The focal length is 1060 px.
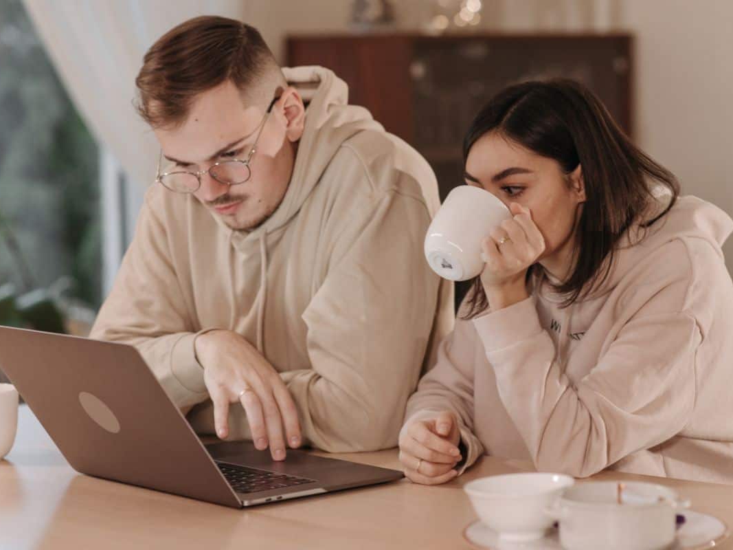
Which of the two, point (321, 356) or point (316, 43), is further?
point (316, 43)

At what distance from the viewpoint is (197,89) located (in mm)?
1548

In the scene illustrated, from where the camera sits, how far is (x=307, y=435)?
1.55 meters

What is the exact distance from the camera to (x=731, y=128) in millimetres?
3401

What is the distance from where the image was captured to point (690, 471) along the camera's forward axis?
4.72ft

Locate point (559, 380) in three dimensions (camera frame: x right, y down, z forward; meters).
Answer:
(0.25, 0.14, 1.36)

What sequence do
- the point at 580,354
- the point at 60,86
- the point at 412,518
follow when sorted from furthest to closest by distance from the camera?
the point at 60,86, the point at 580,354, the point at 412,518

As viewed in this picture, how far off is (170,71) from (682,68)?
8.04 feet

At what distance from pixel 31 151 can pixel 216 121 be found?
6.37 feet

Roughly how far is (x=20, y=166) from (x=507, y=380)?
2346 millimetres

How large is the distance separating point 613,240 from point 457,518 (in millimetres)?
485

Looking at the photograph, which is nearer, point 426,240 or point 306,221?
point 426,240

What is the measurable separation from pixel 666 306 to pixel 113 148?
2096 millimetres

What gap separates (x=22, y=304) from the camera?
298cm

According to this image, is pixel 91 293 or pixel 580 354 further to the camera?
pixel 91 293

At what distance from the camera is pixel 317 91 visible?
1.75 meters

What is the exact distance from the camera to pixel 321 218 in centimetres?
167

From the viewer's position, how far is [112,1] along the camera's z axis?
3.03 meters

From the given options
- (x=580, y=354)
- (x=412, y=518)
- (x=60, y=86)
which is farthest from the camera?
(x=60, y=86)

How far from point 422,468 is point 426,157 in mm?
2277

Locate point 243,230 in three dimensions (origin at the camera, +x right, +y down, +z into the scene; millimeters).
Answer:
(-199, -72, 1724)

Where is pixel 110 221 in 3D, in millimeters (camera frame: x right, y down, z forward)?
(-834, -176, 3478)

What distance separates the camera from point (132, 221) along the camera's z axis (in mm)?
3440
